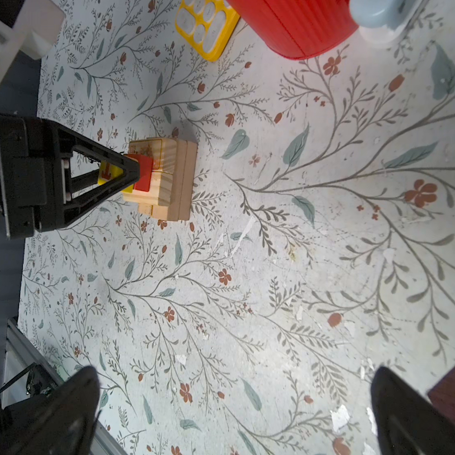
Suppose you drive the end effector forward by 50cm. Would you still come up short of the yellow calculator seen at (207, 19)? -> no
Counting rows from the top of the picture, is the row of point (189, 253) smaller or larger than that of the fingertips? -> smaller
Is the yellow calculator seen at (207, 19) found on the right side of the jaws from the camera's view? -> no
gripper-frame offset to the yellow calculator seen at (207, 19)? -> 2.4cm left, 13.5cm up, 25.8cm forward
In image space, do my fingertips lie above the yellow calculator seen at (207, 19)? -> no
